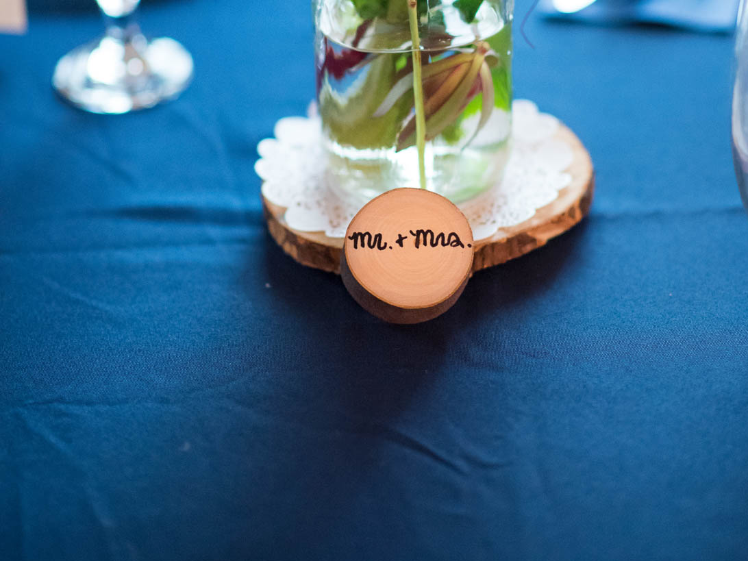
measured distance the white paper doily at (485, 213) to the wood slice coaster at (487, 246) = 21 millimetres
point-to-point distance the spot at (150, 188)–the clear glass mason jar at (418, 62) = 175 millimetres
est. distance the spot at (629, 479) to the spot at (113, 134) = 322 millimetres
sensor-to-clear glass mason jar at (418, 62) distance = 681 millimetres
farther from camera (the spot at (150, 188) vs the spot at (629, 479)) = the spot at (150, 188)
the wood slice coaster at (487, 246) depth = 719 millimetres
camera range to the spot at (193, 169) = 796 millimetres
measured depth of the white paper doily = 735 millimetres
